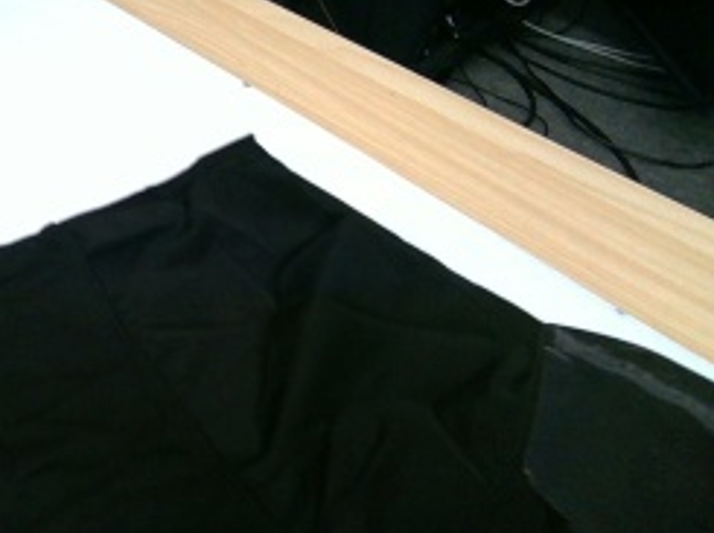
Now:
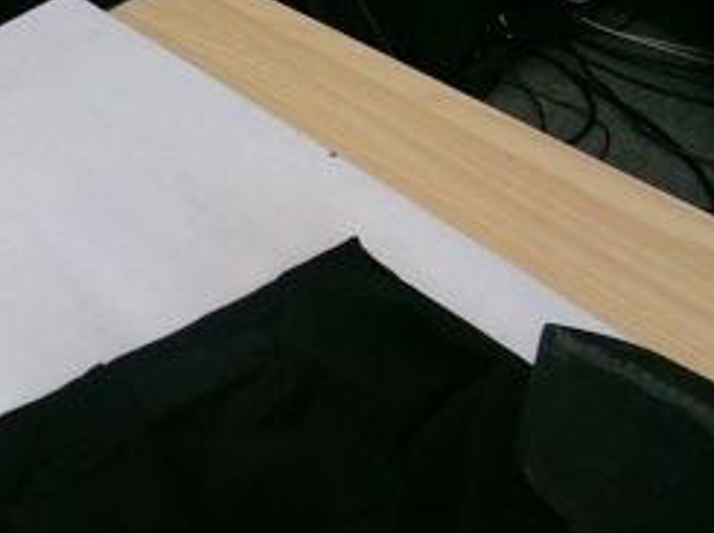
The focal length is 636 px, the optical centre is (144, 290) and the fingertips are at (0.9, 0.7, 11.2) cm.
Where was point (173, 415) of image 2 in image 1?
[105, 251]
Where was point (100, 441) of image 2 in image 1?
[49, 267]
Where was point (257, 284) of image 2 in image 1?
[177, 170]
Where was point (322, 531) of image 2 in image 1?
[211, 328]
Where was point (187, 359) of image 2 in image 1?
[119, 217]
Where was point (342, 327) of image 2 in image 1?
[236, 195]
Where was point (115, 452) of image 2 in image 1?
[59, 274]
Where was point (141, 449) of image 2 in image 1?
[79, 273]
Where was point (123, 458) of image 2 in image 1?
[66, 278]
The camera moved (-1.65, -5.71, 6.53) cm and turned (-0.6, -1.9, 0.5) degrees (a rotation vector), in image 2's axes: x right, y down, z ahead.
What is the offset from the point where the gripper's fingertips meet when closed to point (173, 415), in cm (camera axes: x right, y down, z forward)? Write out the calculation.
In image 1: (105, 251)
Lens distortion: small
Corrected for the turn = (105, 251) rotated by (0.6, 1.9, -0.5) degrees = (126, 245)
Shift in y = 245 − 415 = -170 px
Pixels from centre = 245 − 290 = -45 px
Depth = (focal length × move down − pixels from centre × move ahead) ÷ shift = (636 × (-5.71) − (-45) × 6.53) ÷ (-170) = (-3631.56 − (-293.85)) ÷ (-170) = -3337.71 ÷ (-170) = 19.6 cm
Right of the camera = (x − centre x) × depth ÷ focal length = (173 − 144) × 19.6 ÷ 636 = 0.9 cm
Down from the camera = (y − centre y) × depth ÷ focal length = (415 − 290) × 19.6 ÷ 636 = 3.9 cm
From the fingertips = (right, down, depth) − fingertips = (0.9, 3.9, 19.6) − (0.9, 0.7, 11.2) = (0.0, 3.2, 8.4) cm
Between the fingers? no
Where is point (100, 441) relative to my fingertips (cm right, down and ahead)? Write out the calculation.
In image 1: (49, 267)
Lens distortion: small
Corrected for the turn = (49, 267) rotated by (0.6, 1.9, -0.5) degrees = (70, 261)
Shift in y = 261 − 441 = -180 px
Pixels from centre = 261 − 290 = -29 px
Depth = (focal length × move down − pixels from centre × move ahead) ÷ shift = (636 × (-5.71) − (-29) × 6.53) ÷ (-180) = (-3631.56 − (-189.37)) ÷ (-180) = -3442.19 ÷ (-180) = 19.1 cm
Right of the camera = (x − centre x) × depth ÷ focal length = (100 − 144) × 19.1 ÷ 636 = -1.3 cm
Down from the camera = (y − centre y) × depth ÷ focal length = (441 − 290) × 19.1 ÷ 636 = 4.5 cm
From the fingertips = (right, down, depth) − fingertips = (-1.3, 4.5, 19.1) − (0.9, 0.7, 11.2) = (-2.2, 3.8, 7.9) cm
Between the fingers? no
